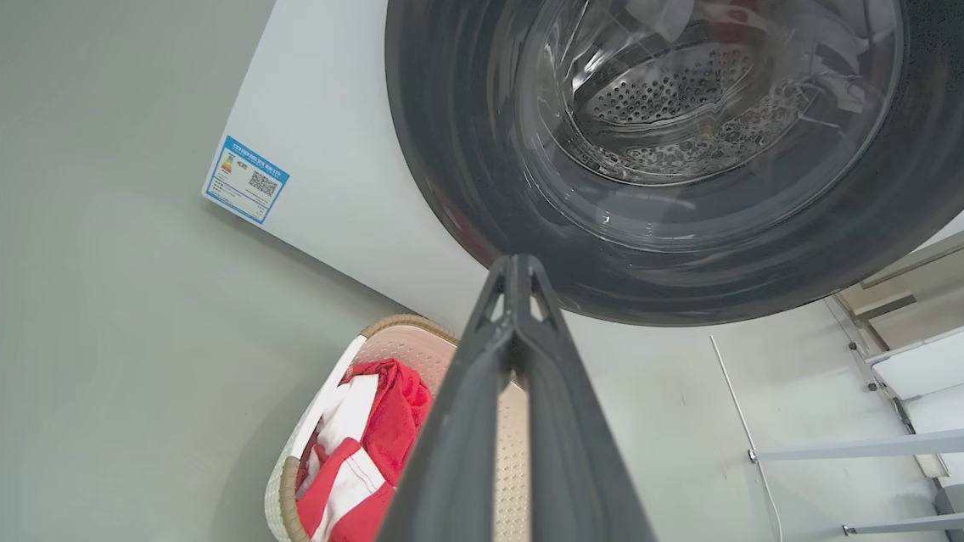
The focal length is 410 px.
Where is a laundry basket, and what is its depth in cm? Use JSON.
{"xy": [406, 337], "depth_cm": 45.3}
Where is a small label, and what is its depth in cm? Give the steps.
Pixel: (248, 180)
Opposite edges: (216, 164), (275, 198)
Apparent size = √((275 − 216)² + (198 − 164)²) = 68 px
Actual size ≈ 7.1 cm
Depth = focal length × actual size / apparent size = 410 × 7.1 / 68 = 42.8 cm
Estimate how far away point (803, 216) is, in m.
0.392
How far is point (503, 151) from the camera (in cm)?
38.7
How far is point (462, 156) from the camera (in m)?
0.379
